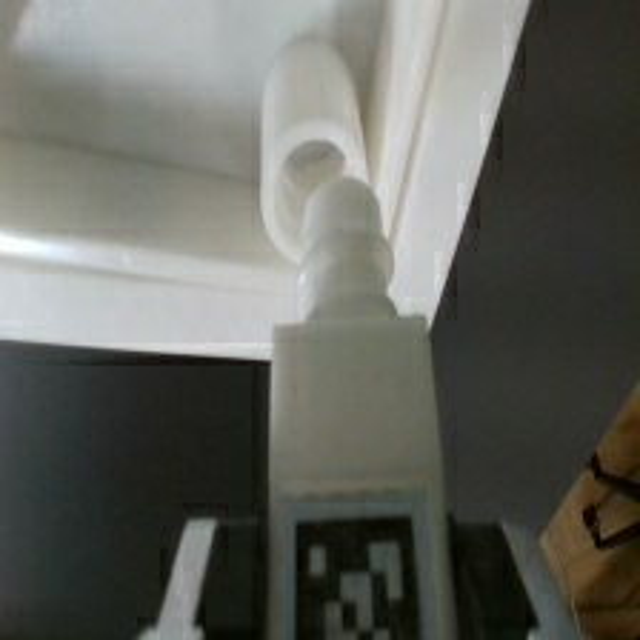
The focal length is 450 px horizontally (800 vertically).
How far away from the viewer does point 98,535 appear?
26.5 cm

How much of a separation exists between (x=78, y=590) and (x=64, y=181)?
0.670 ft

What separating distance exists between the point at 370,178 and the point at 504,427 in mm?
143

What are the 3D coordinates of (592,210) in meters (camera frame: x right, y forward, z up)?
(0.109, 0.184, 0.024)

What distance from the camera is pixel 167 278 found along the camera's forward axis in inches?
5.82

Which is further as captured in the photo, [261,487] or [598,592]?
[598,592]

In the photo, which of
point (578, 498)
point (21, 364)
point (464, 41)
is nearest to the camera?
point (464, 41)

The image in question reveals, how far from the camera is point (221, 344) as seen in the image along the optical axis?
16.1 cm

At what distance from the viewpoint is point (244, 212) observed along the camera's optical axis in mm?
155

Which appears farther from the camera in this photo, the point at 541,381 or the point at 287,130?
the point at 541,381

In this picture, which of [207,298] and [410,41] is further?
[207,298]

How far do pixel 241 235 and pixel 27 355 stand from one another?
0.371 feet

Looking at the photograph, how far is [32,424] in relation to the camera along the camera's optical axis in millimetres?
217

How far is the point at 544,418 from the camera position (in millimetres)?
247

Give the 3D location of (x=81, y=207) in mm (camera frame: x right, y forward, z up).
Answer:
(-77, 144, 19)

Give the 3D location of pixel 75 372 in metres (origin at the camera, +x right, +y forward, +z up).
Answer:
(-0.112, 0.204, -0.015)

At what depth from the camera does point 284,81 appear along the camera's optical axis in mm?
137

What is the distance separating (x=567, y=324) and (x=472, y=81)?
123mm

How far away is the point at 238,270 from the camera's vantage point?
148 millimetres

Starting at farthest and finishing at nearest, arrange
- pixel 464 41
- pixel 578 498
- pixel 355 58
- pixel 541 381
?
1. pixel 578 498
2. pixel 541 381
3. pixel 355 58
4. pixel 464 41

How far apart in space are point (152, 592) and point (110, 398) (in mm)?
121

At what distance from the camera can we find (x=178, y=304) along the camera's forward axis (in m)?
0.15
